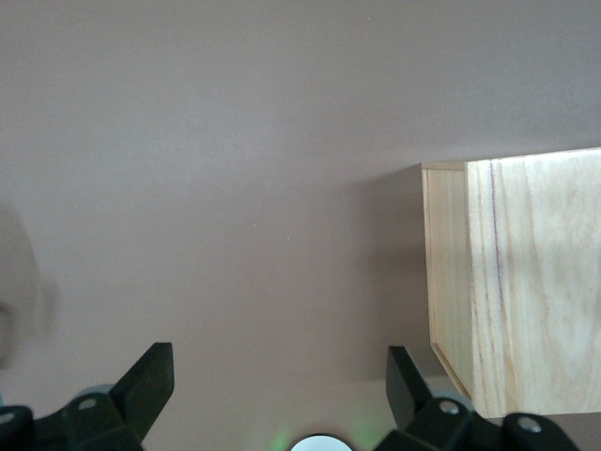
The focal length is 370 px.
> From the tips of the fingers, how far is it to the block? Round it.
39 centimetres.
